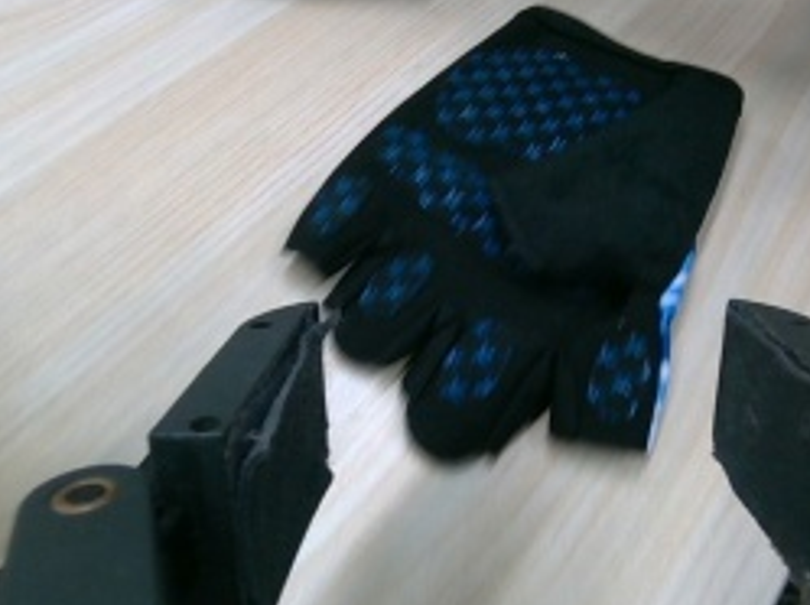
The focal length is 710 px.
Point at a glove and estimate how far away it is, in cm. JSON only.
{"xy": [505, 213], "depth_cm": 16.1}
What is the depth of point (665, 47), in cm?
21.6
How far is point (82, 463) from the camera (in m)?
0.14
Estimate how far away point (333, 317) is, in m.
0.15
